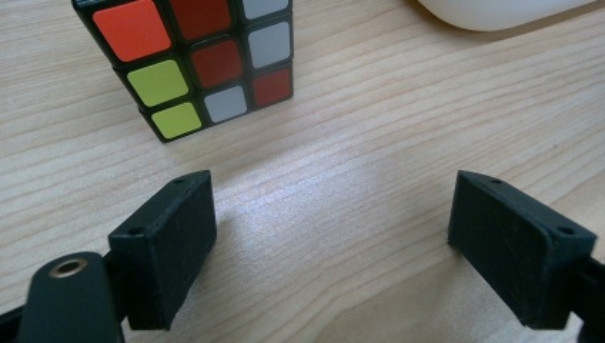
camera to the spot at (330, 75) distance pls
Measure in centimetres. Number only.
13.6
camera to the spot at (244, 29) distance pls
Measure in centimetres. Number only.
9.4
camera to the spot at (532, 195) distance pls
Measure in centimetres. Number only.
10.9
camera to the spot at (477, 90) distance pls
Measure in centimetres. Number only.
13.2
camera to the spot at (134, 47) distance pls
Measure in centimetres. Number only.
8.3
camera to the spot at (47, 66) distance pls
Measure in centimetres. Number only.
13.8
